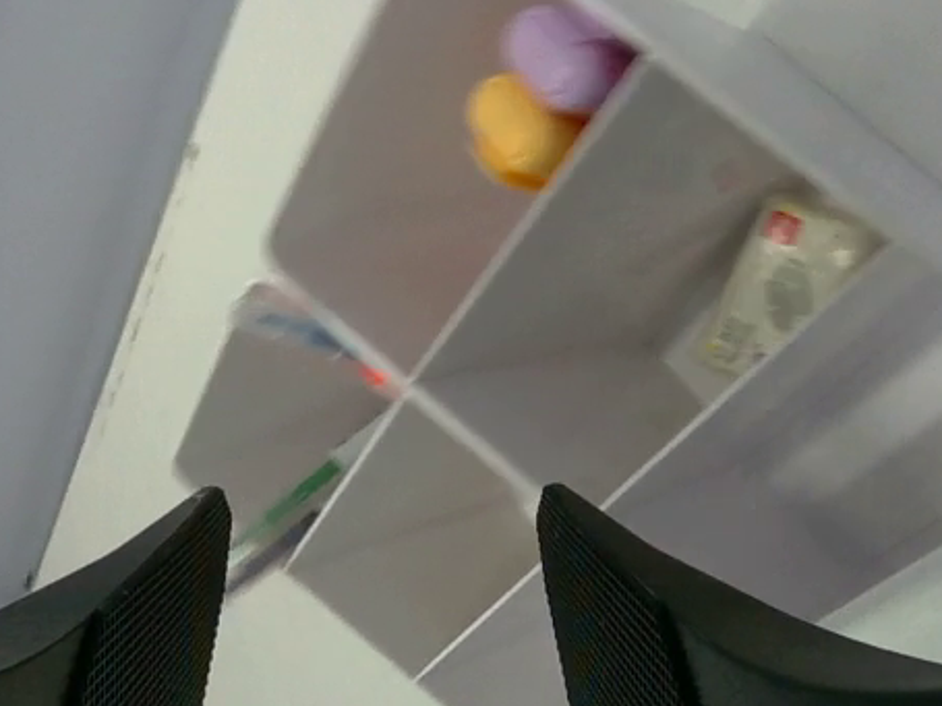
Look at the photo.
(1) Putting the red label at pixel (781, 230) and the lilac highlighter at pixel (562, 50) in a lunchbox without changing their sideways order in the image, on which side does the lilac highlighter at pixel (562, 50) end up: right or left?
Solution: left
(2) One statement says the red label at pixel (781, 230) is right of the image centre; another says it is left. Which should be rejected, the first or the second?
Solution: the second
